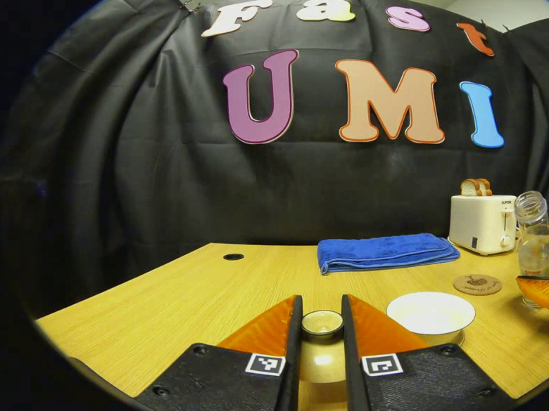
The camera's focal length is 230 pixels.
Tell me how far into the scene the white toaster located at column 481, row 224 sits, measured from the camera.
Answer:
34.8 centimetres.
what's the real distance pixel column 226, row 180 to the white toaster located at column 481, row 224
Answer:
71.4 centimetres.
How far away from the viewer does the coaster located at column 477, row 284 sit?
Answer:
23.1 centimetres.
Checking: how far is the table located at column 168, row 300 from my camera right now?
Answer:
29.7 centimetres.
